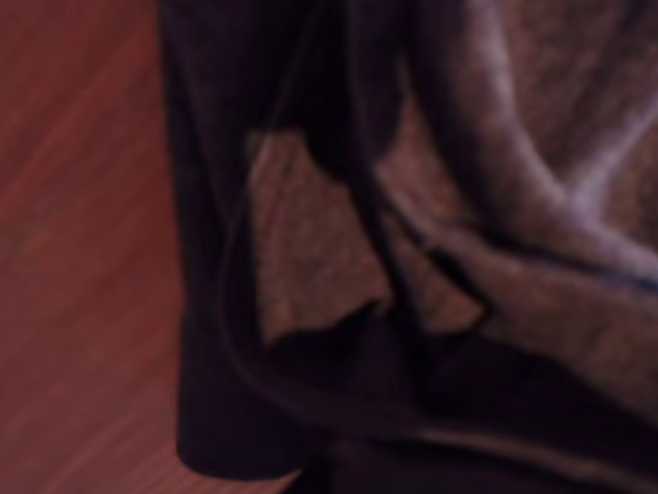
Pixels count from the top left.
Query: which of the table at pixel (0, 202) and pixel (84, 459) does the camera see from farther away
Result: Pixel (84, 459) is deeper.
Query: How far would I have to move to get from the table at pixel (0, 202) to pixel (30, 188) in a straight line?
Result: Best guess: 0.6 cm.
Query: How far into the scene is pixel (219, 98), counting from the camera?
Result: Pixel (219, 98) sits about 10.6 cm away.
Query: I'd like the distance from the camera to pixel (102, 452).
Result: The camera is 14.4 cm from pixel (102, 452).
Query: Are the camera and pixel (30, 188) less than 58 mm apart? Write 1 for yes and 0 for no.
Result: 0
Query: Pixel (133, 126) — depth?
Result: 11.0 cm.
